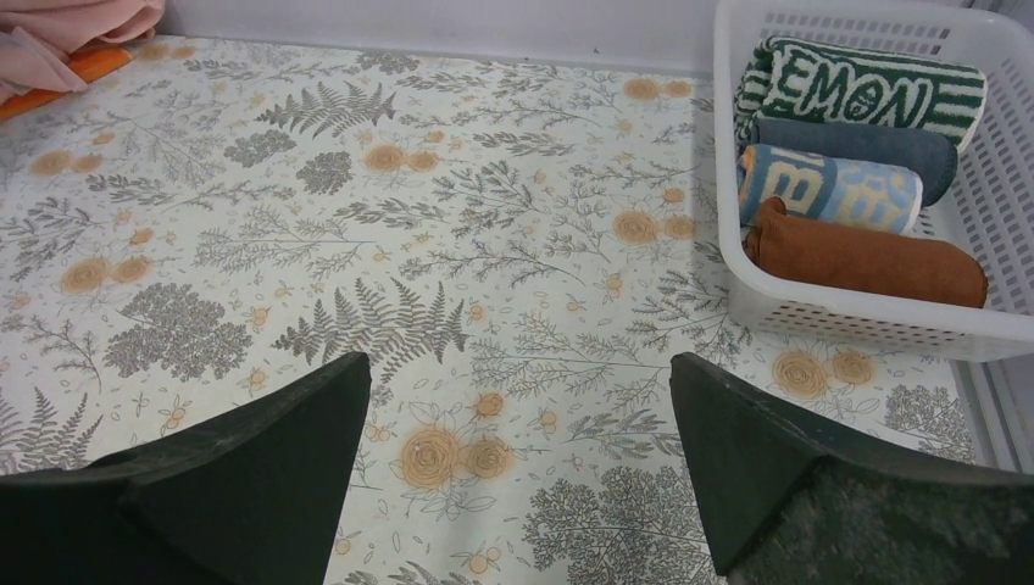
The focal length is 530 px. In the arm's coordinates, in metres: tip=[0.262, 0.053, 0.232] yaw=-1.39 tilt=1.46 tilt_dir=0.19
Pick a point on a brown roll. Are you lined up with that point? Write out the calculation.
Brown roll: pixel (812, 252)
Spot straight below the gripper: (537, 519)
Offset right in the image: about 0.189 m
Offset up in the image: about 0.154 m
Image right, in the arm's axes = (cos(yaw), sin(yaw)) = (cos(-1.39), sin(-1.39)) = (0.180, -0.984)
Image up, in the arm's axes = (-sin(yaw), cos(yaw)) = (0.984, 0.180)
Move = offset right * image right + offset up * image up = 0.189 * (0.180, -0.984) + 0.154 * (0.984, 0.180) = (0.186, -0.158) m
New position = tip + move = (0.262, 0.053) + (0.186, -0.158) = (0.448, -0.105) m
Length of the move = sqrt(0.186^2 + (-0.158)^2) = 0.244 m
Lined up (within 0.02 m)? 0.244 >= 0.02, so no
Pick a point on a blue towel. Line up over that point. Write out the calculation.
Blue towel: pixel (913, 149)
Spot straight below the gripper: (537, 519)
Offset right in the image: about 0.312 m
Offset up in the image: about 0.271 m
Image right, in the arm's axes = (cos(yaw), sin(yaw)) = (cos(-1.39), sin(-1.39)) = (0.180, -0.984)
Image up, in the arm's axes = (-sin(yaw), cos(yaw)) = (0.984, 0.180)
Move = offset right * image right + offset up * image up = 0.312 * (0.180, -0.984) + 0.271 * (0.984, 0.180) = (0.323, -0.258) m
New position = tip + move = (0.262, 0.053) + (0.323, -0.258) = (0.585, -0.205) m
Length of the move = sqrt(0.323^2 + (-0.258)^2) = 0.413 m
Lined up to begin with (within 0.02 m)? 0.413 >= 0.02, so no
